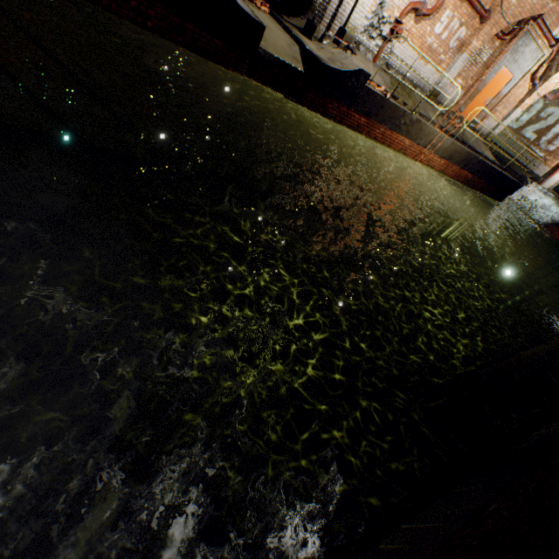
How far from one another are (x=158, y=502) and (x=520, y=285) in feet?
75.8

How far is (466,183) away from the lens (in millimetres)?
13617

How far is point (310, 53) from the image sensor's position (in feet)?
25.5

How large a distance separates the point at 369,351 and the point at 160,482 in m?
6.91

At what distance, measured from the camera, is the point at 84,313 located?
19.2 ft

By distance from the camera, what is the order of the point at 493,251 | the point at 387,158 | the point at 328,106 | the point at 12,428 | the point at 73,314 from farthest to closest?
the point at 493,251 → the point at 387,158 → the point at 328,106 → the point at 73,314 → the point at 12,428

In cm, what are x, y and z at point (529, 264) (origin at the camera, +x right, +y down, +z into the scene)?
(1642, -100, 1834)

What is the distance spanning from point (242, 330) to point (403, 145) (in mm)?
9107

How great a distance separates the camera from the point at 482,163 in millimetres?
12664

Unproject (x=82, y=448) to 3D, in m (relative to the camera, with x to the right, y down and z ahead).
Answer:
(-3.12, 2.68, 4.43)

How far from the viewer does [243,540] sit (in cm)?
430

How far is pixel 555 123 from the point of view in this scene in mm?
19344

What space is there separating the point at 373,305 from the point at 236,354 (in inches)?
251

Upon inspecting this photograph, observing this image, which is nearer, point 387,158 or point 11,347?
point 11,347

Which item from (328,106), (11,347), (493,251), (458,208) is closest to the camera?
(11,347)

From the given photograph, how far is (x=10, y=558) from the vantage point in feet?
11.1

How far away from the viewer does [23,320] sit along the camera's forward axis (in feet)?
17.3

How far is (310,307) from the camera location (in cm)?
902

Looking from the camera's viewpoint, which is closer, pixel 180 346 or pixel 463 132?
pixel 180 346

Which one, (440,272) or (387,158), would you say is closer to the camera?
(387,158)

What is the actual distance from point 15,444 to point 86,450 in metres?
0.95

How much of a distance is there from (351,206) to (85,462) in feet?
39.1

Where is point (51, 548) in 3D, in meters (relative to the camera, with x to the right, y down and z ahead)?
(-2.91, 3.44, 3.56)
